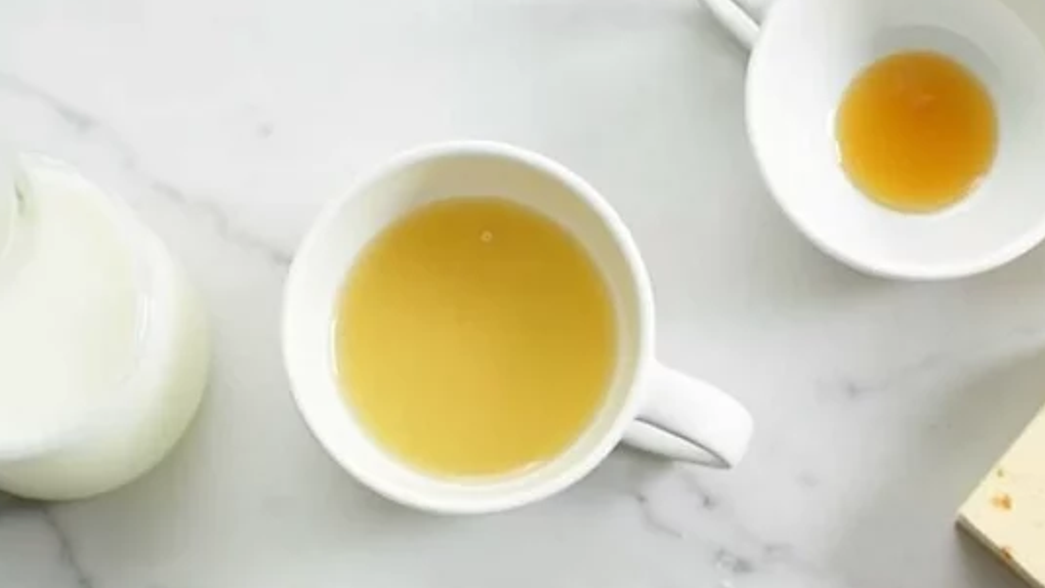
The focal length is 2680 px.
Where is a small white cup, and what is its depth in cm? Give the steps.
Pixel: (610, 247)
Edges: (301, 247), (751, 438)
Size in the image = √((751 - 301)² + (438 - 247)²) = 489 px
Actual size ≈ 10.6 cm
Distance = focal length · actual size / size in the image = 2680 · 10.6 / 489 = 58.1 cm
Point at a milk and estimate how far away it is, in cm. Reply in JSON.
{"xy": [41, 346], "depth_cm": 57.5}
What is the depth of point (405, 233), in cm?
59.7
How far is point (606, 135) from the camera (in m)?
0.625
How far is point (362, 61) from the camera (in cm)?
62.3
